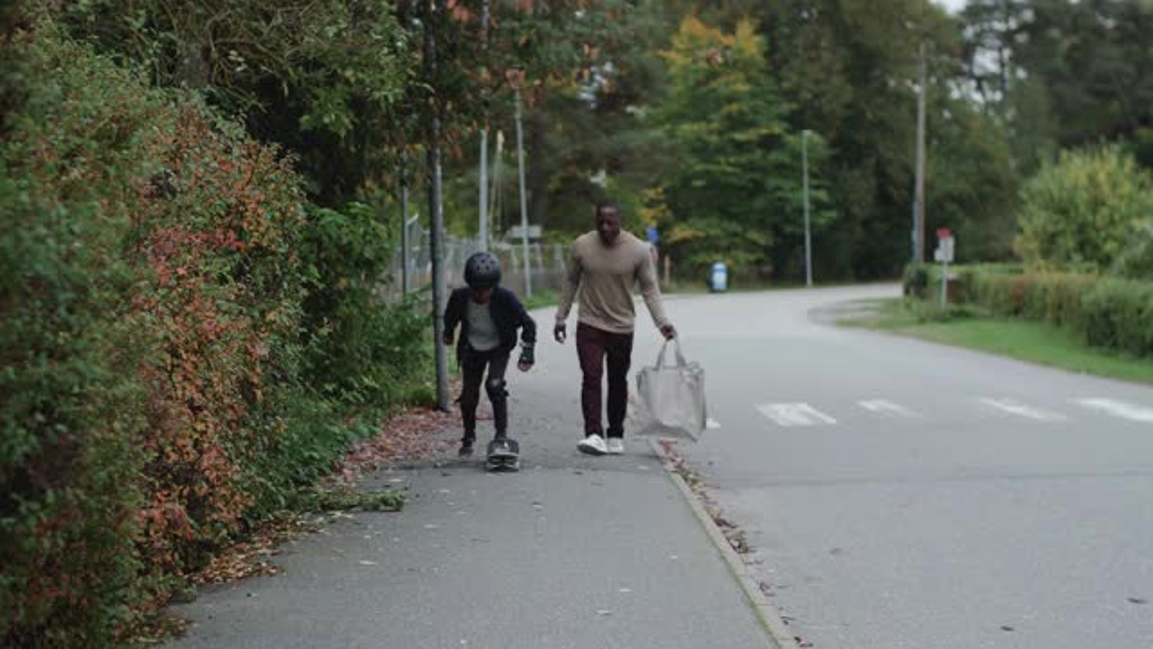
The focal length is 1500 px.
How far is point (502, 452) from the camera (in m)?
10.691
